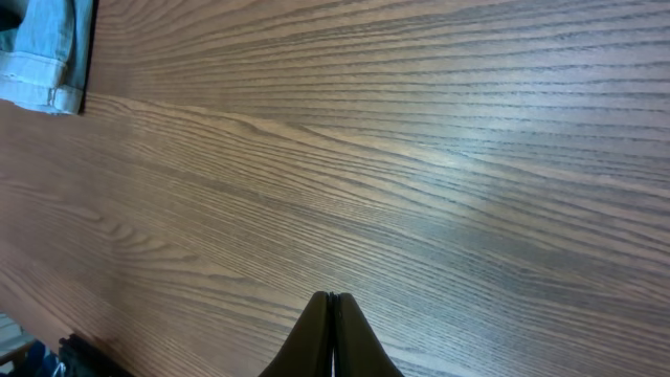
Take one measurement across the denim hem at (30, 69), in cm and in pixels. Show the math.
Physical size ≈ 3.7 cm
Edge pixels: (28, 82), (34, 54)
Size in pixels = √((34 - 28)² + (82 - 54)²) = 29 px
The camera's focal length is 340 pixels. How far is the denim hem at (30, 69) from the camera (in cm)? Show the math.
Distance from the camera = focal length × physical size / size in pixels = 340 × 3.7 / 29 = 43.4 cm
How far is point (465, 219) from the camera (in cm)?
25.5
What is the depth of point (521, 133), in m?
0.23
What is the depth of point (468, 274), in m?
0.26
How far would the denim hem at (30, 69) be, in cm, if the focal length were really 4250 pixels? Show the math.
Distance from the camera = focal length × physical size / size in pixels = 4250 × 3.7 / 29 = 542.2 cm
